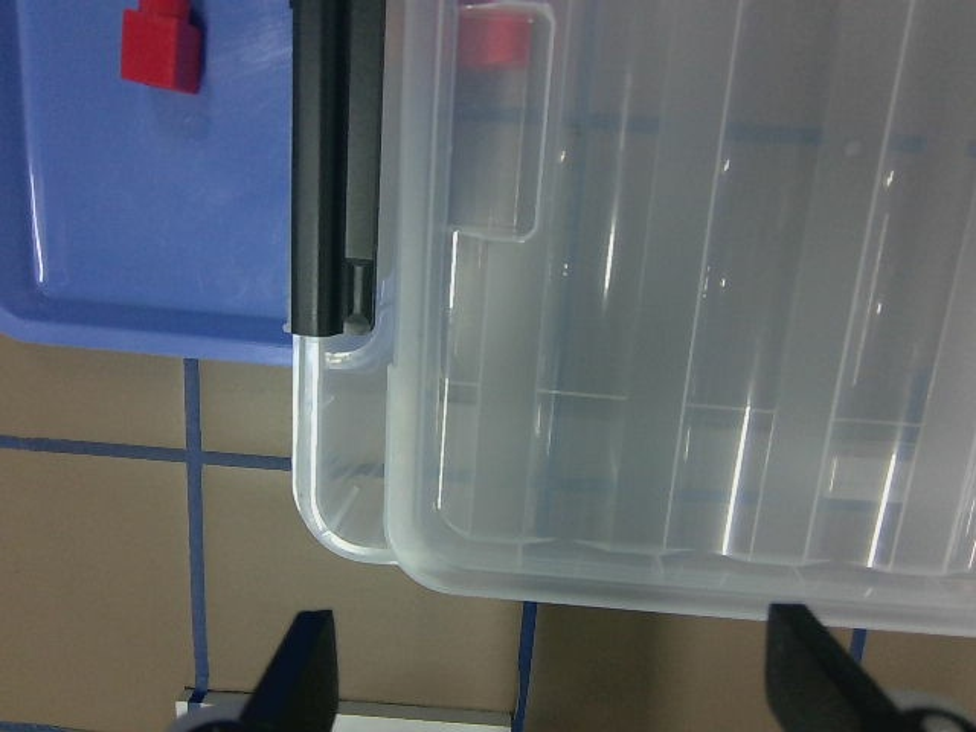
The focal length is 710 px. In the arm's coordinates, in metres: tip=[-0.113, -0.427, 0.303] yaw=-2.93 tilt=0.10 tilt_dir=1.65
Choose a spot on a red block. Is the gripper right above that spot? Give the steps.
Red block: at (160, 41)
Spot straight below the gripper: (520, 356)
Offset right in the picture ≈ -0.200 m
Offset up in the picture ≈ 0.190 m
Picture right, in the arm's axes = (cos(yaw), sin(yaw)) = (cos(-2.93), sin(-2.93)) = (-0.978, -0.210)
Picture up, in the arm's axes = (-sin(yaw), cos(yaw)) = (0.210, -0.978)
Move = offset right * picture right + offset up * picture up = -0.200 * (-0.978, -0.210) + 0.190 * (0.210, -0.978) = (0.235, -0.144) m
Goal = tip + move = (-0.113, -0.427) + (0.235, -0.144) = (0.122, -0.571) m
Distance to move = sqrt(0.235^2 + (-0.144)^2) = 0.276 m
Lined up (within 0.02 m)? 0.276 >= 0.02, so no
